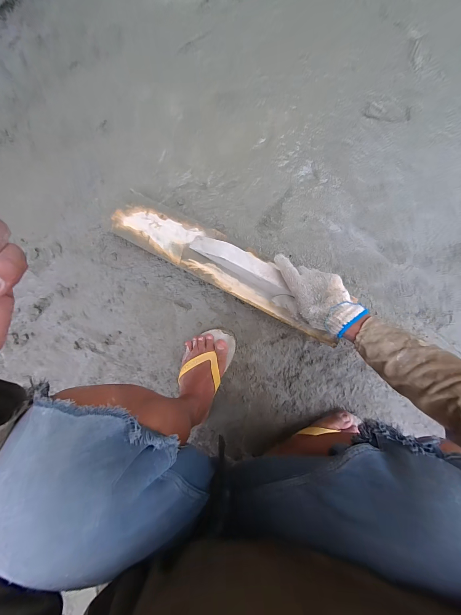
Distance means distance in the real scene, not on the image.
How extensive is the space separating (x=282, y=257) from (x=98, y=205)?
494 mm

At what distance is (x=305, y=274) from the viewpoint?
43.9 cm

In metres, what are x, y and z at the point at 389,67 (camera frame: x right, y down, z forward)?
(0.330, -0.499, 0.519)

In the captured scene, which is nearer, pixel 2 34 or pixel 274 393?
pixel 274 393

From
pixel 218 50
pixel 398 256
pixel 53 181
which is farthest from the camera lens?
pixel 53 181

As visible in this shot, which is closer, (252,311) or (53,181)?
(252,311)

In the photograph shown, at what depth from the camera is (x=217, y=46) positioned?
60.1 centimetres

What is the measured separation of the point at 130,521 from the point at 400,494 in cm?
22.4

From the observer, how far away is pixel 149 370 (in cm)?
63.5

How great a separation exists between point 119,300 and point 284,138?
0.549 meters

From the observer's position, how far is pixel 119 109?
62.6cm

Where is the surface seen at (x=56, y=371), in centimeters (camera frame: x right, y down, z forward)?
(-47.4, 17.4, 68.2)

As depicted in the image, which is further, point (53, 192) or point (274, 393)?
point (53, 192)

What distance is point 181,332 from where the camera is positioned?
2.018 ft

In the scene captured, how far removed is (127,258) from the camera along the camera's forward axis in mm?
630

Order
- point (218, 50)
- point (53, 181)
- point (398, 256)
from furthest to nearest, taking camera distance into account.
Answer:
point (53, 181) > point (218, 50) > point (398, 256)

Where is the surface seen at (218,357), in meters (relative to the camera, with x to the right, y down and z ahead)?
(-0.027, 0.112, 0.554)

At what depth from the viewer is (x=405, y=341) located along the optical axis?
1.169 ft

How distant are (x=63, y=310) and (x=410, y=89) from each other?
954 mm

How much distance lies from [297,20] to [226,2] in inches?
6.74

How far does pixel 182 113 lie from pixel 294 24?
1.036ft

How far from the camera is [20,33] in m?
0.648

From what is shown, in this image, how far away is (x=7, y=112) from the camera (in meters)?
0.669
